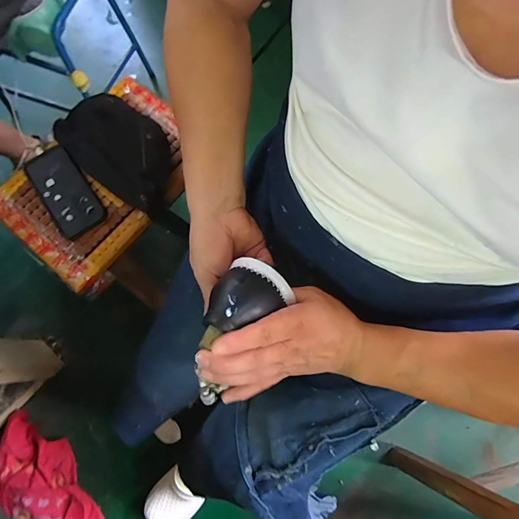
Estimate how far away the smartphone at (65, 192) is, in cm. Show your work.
Edge pixels: (40, 153), (90, 229)
Real size parallel to the image plane ≈ 15.5 cm
Apparent size = sqrt((90 - 40)^2 + (229 - 153)^2) = 91 px
Focal length ≈ 340 px
Distance from the camera = focal length * real size / apparent size = 340 * 15.5 / 91 = 57.9 cm
